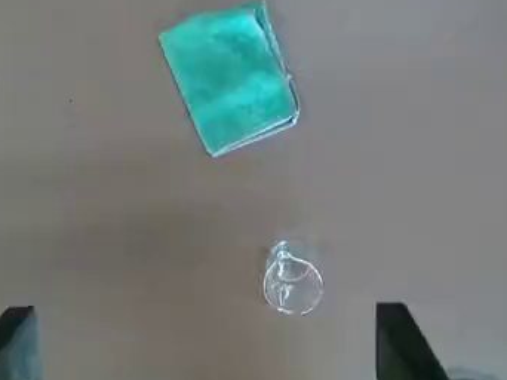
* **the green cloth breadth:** 11.6 centimeters
